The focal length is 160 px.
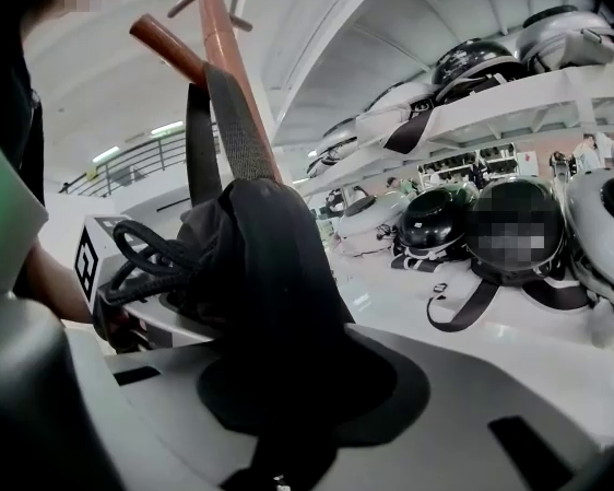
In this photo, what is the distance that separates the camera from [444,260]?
1.523ft

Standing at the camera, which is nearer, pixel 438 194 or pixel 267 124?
pixel 438 194

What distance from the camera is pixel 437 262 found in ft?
1.508

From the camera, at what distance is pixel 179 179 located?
3036 mm

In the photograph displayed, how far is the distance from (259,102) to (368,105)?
0.917 meters

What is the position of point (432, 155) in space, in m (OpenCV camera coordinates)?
(0.627, -0.452, 0.647)

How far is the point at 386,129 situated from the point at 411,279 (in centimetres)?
46.2

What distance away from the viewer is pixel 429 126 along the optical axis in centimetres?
23.3

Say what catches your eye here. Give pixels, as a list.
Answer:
- white shelves (486,102)
- grey webbing strap (235,124)
- backpack (264,276)
- coat rack (224,36)

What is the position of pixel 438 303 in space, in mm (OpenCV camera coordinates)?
(331, 149, 339)

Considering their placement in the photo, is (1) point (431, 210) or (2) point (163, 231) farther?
(2) point (163, 231)

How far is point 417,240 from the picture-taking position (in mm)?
525

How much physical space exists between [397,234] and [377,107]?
21.23 inches

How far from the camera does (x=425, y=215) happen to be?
0.504m

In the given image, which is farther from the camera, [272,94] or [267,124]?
[272,94]

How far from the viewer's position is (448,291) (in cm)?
34.7

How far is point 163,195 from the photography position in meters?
2.895

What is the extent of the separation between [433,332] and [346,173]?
21.25 inches
